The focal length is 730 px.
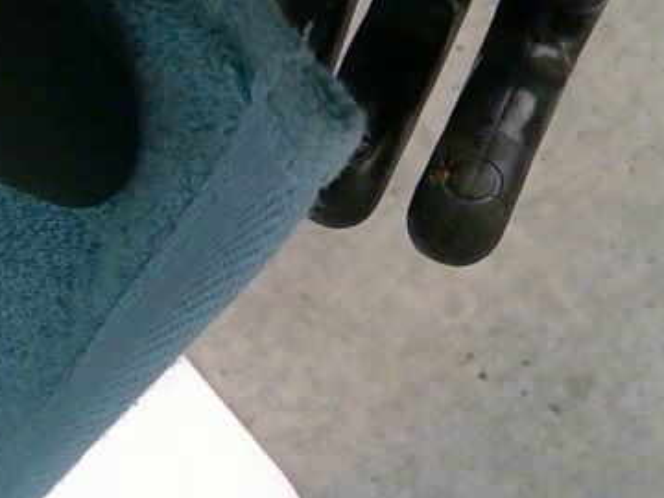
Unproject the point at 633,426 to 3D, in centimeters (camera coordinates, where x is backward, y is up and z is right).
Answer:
(-71.4, -16.5, 27.6)

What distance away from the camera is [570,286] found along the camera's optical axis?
686mm

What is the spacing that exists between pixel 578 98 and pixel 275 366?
14.08 inches

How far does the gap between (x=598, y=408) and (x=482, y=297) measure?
15.2 centimetres

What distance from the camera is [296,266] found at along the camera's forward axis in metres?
0.671

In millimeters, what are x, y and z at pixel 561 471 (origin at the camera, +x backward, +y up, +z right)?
(-720, -210, 214)

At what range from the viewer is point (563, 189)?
2.196 ft

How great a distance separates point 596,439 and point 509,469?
8.3cm

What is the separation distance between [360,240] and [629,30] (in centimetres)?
28.6

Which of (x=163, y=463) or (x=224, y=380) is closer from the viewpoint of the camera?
(x=163, y=463)

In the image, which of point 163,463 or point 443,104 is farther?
point 443,104

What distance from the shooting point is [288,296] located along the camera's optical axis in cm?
67.6

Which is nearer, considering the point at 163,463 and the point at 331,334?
the point at 163,463

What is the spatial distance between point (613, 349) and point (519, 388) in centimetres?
9.0

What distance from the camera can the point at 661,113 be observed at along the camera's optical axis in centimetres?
66.2

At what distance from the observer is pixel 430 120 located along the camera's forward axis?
0.652 metres

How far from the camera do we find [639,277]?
0.688 meters

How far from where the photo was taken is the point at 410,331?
0.687m

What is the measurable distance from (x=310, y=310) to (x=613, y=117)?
12.28 inches

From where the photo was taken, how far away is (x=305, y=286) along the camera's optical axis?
0.675 m

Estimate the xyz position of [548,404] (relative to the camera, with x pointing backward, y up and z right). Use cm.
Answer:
(-70.6, -14.4, 19.8)
